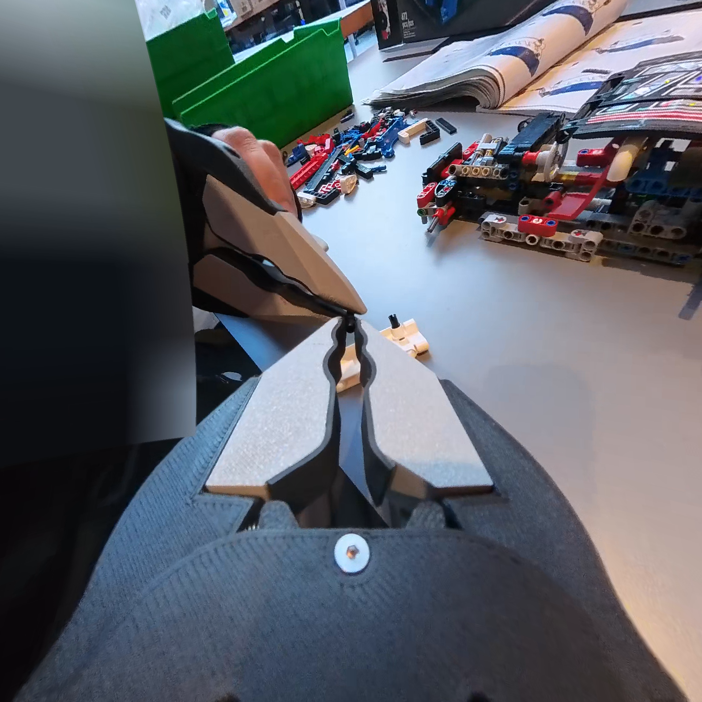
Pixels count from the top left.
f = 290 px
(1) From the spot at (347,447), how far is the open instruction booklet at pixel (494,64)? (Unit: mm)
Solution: It comes to 409 millimetres.
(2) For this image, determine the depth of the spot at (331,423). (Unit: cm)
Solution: The depth is 7.9 centimetres.
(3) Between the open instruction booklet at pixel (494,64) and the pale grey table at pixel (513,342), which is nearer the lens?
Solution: Going with the pale grey table.
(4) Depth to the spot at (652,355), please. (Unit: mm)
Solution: That's 142 millimetres.
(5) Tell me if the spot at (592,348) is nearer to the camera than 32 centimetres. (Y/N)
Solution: Y
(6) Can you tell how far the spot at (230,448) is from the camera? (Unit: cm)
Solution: That's 7.2 centimetres.
